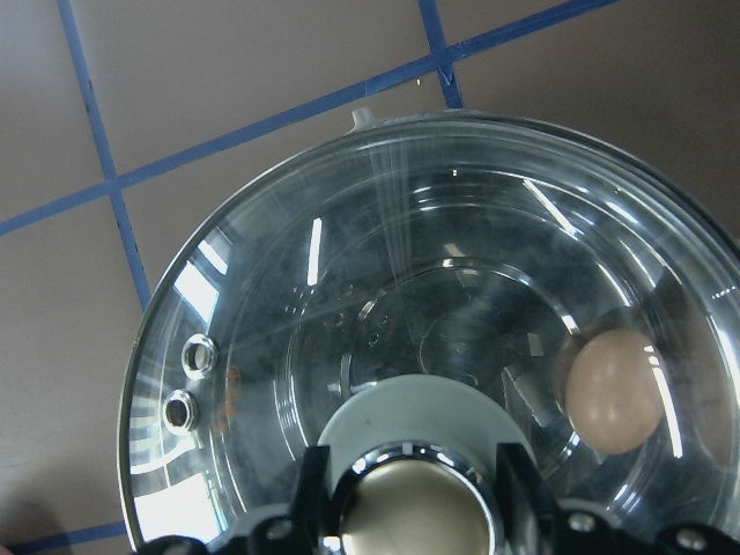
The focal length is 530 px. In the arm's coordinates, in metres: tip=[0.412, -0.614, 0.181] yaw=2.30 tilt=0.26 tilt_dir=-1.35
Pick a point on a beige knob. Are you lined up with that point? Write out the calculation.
Beige knob: at (412, 509)
Going straight down, the gripper lands at: (413, 474)
Error right in the picture ≈ 0.003 m
Error up in the picture ≈ -0.001 m
Picture right, in the arm's axes = (cos(yaw), sin(yaw)) = (cos(2.30), sin(2.30)) = (-0.666, 0.746)
Picture up, in the arm's axes = (-sin(yaw), cos(yaw)) = (-0.746, -0.666)
Move = error right * picture right + error up * picture up = 0.003 * (-0.666, 0.746) + (-0.001) * (-0.746, -0.666) = (-0.001, 0.003) m
New position = tip + move = (0.412, -0.614) + (-0.001, 0.003) = (0.411, -0.611) m
Length of the move = sqrt((-0.001)^2 + 0.003^2) = 0.003 m
Lined up (within 0.02 m)? 0.003 < 0.02, so yes
